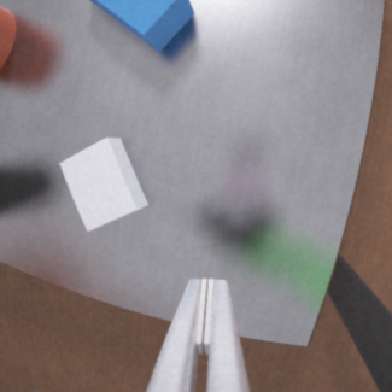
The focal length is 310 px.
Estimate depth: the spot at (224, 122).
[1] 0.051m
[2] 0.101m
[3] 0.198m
[3]
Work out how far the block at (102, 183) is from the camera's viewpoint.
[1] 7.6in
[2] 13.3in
[1]
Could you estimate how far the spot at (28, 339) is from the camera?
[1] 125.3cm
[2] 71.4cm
[1]
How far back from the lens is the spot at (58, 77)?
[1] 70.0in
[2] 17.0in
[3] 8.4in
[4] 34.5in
[3]
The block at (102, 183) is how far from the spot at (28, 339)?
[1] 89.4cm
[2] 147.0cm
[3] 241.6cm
[2]
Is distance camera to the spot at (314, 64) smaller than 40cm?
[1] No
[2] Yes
[2]
